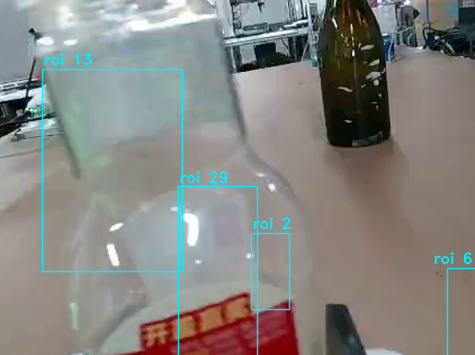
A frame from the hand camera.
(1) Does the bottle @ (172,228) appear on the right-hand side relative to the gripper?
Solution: Nope.
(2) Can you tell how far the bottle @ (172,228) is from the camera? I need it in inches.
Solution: 3.9 in.
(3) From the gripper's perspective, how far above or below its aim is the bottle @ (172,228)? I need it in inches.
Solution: Up by 1.8 in.
